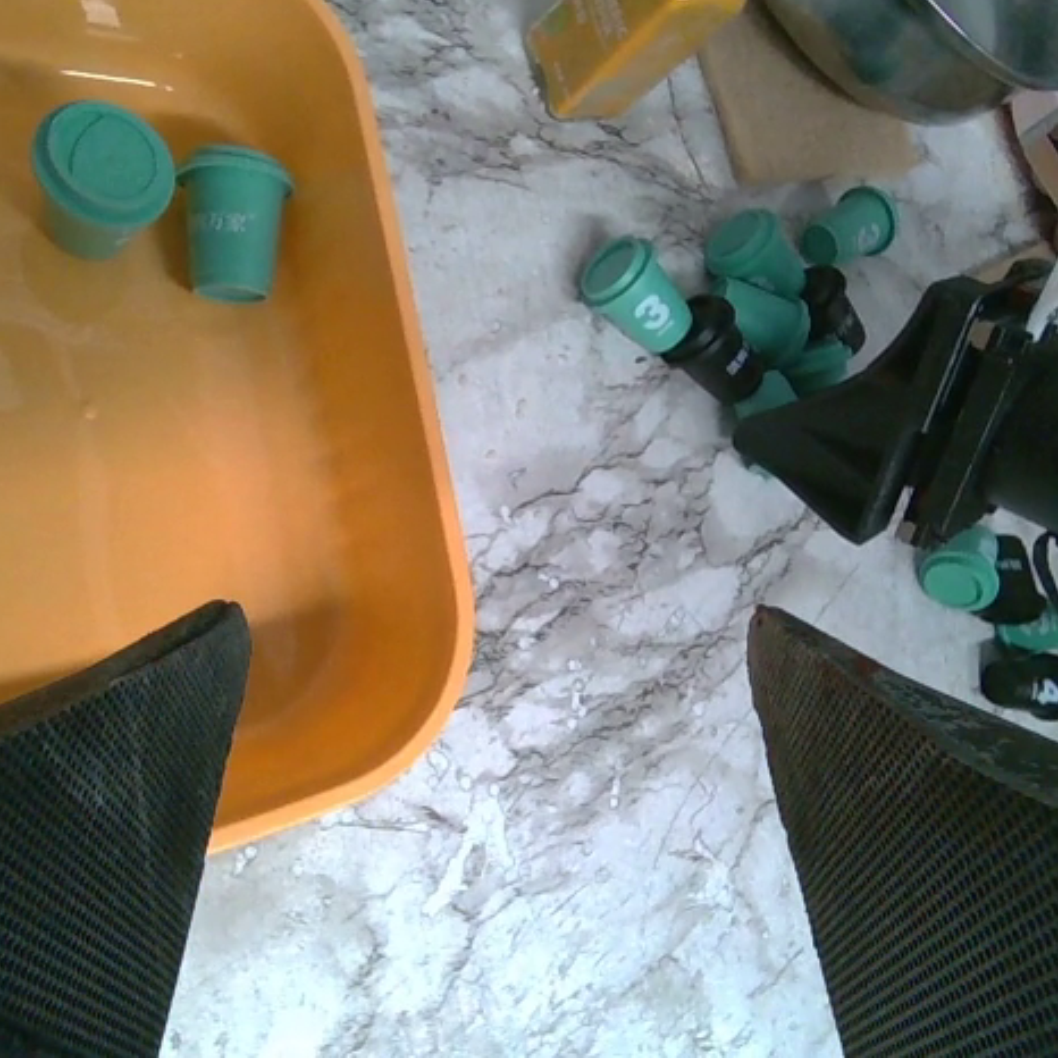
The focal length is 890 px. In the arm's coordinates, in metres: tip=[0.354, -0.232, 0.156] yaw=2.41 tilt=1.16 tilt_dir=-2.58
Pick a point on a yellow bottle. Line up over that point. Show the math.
Yellow bottle: pixel (623, 26)
Spot straight below the gripper: (231, 658)
Offset right in the image ≈ 0.118 m
Offset up in the image ≈ 0.238 m
Image right, in the arm's axes = (cos(yaw), sin(yaw)) = (cos(2.41), sin(2.41)) = (-0.744, 0.668)
Image up, in the arm's axes = (-sin(yaw), cos(yaw)) = (-0.668, -0.744)
Move = offset right × image right + offset up × image up = 0.118 × (-0.744, 0.668) + 0.238 × (-0.668, -0.744) = (-0.247, -0.098) m
Goal = tip + move = (0.354, -0.232) + (-0.247, -0.098) = (0.107, -0.330) m
Length of the move = √((-0.247)² + (-0.098)²) = 0.266 m
Already lined up (within 0.02 m)? 0.266 ≥ 0.02, so no
